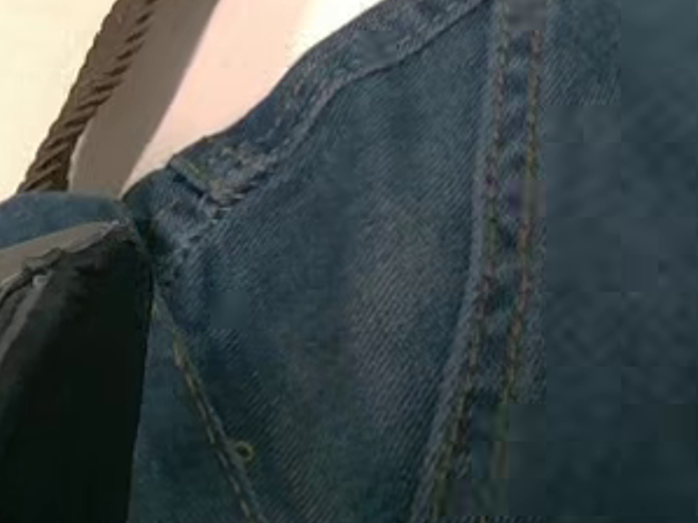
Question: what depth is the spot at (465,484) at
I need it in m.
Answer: The depth is 0.126 m.

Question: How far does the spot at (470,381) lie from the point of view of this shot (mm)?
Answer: It's 133 mm away.

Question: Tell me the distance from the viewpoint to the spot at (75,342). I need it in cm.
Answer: Roughly 7.6 cm from the viewpoint.

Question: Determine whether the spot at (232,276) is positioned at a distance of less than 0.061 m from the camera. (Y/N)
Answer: N.

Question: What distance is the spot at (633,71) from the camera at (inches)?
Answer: It's 5.9 in away.

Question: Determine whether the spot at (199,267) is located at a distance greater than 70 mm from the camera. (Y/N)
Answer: Y.

